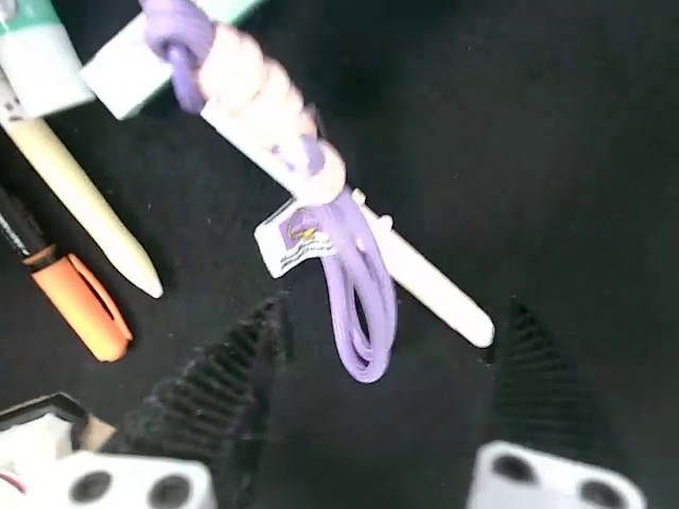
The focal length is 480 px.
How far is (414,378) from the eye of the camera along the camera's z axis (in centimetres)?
19.9

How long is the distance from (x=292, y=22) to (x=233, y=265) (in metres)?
0.084

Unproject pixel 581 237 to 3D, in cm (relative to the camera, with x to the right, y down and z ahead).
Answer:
(9.4, -0.4, 18.3)

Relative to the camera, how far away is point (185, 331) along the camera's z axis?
0.184m

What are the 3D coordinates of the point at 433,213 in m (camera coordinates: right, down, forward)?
(0.036, -0.013, 0.176)

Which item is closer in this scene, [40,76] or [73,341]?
[40,76]

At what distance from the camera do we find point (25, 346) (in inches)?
7.12

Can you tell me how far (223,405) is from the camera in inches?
3.49

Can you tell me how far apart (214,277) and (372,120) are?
8.0cm

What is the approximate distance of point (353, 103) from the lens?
16.1cm

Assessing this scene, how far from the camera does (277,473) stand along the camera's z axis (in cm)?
21.3

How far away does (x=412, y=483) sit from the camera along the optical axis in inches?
8.60

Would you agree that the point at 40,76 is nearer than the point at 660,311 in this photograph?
Yes

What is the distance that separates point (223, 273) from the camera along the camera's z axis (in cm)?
17.7

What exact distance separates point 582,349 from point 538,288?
0.036 m

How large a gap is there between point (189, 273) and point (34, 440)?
0.092 metres

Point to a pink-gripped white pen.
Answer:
[288,132]
